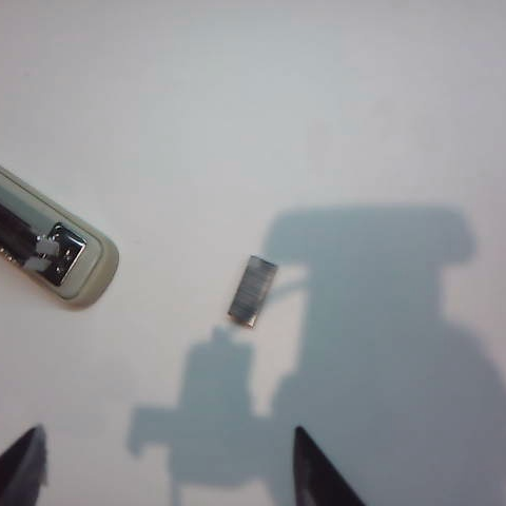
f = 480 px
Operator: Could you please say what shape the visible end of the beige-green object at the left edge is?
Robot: Rounded
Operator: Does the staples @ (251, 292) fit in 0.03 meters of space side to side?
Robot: yes
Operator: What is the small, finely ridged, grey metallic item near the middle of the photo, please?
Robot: A strip of staples
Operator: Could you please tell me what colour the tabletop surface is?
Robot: White or pale grey
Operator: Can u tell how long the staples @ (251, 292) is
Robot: approximately 0.032 meters
